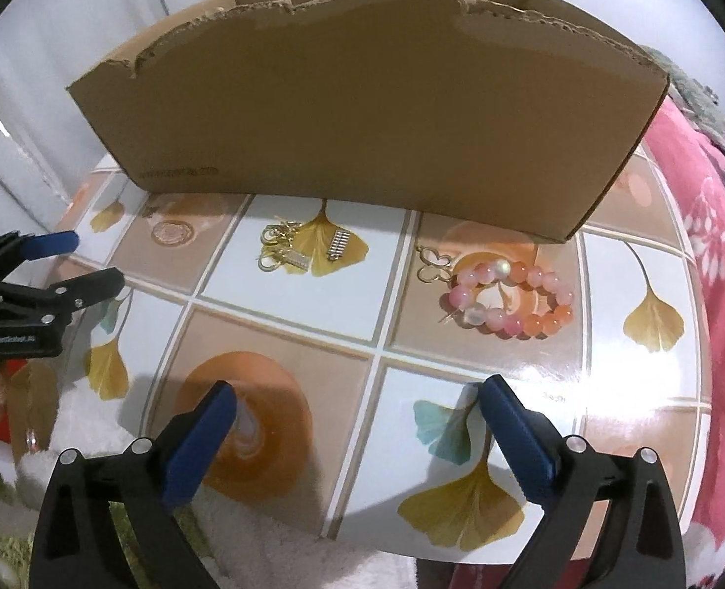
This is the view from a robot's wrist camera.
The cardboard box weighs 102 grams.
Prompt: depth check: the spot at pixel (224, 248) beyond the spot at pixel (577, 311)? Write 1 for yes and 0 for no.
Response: 1

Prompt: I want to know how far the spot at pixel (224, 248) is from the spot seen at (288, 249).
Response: approximately 1.5 inches

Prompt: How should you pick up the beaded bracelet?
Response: Grip it gently by a few beads and lift slowly so its string isn't strained.

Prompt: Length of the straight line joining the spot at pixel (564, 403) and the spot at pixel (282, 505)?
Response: approximately 5.0 inches

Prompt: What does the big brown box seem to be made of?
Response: Corrugated cardboard

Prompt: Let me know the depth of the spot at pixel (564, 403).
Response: approximately 4.2 inches

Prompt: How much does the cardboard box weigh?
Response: The cardboard box weighs 102 grams.

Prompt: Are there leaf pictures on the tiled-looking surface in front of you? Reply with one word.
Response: Yes

